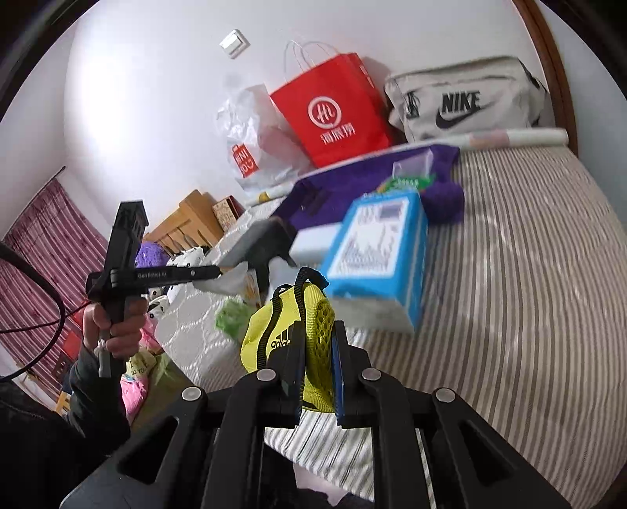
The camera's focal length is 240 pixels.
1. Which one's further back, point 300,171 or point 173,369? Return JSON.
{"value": "point 173,369"}
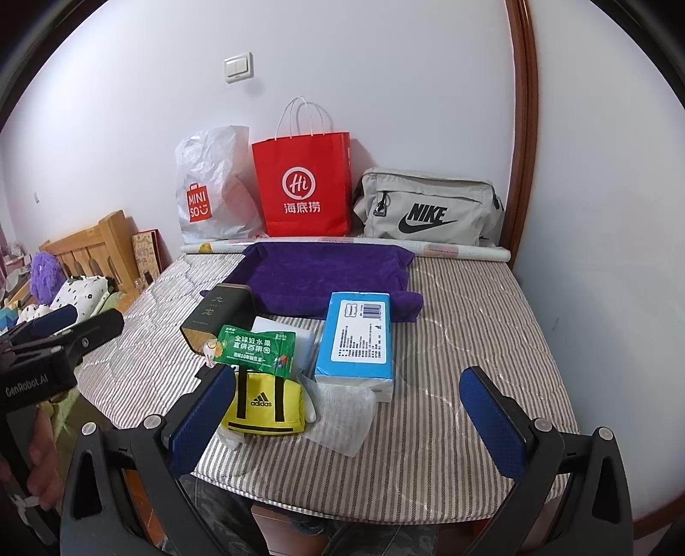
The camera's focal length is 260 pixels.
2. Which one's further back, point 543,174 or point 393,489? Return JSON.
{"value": "point 543,174"}
